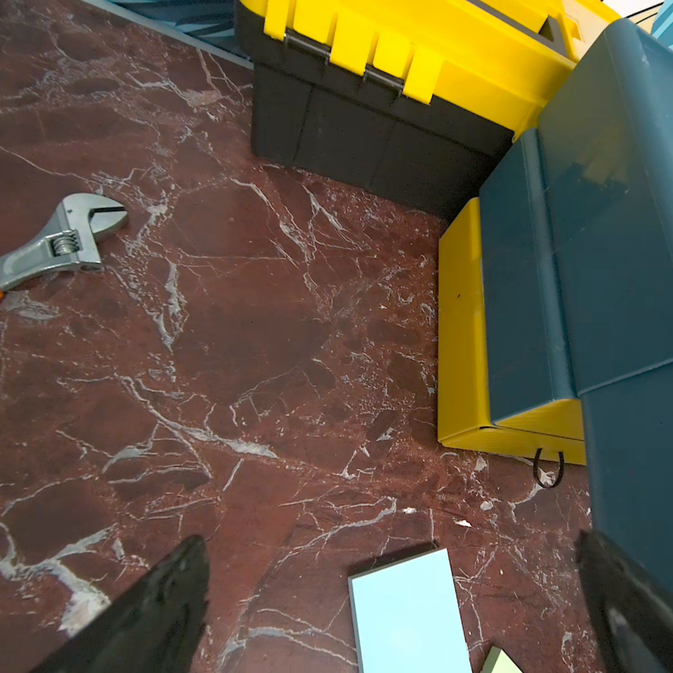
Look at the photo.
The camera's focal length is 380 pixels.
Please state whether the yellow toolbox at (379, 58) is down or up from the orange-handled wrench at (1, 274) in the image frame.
up
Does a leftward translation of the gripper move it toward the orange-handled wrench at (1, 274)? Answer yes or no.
yes
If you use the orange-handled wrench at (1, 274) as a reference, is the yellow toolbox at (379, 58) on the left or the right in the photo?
right
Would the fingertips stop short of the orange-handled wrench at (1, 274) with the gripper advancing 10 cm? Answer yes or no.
yes
